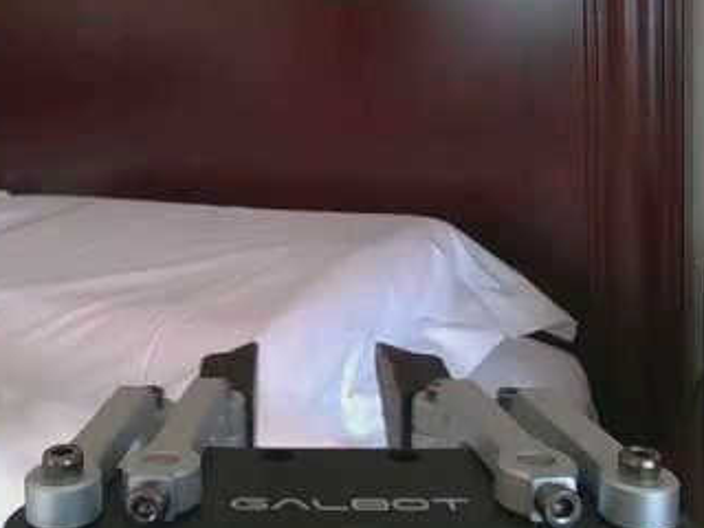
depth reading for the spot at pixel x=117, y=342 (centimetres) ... 61.8
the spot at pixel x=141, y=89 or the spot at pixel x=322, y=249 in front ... spot at pixel x=322, y=249
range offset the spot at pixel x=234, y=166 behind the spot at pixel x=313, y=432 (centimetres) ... 49.7
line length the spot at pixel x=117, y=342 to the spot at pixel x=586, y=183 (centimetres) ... 46.1
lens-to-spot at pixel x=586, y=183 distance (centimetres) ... 82.8
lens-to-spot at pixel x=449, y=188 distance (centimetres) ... 92.1
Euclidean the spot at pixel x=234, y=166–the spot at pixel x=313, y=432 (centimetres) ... 56.1
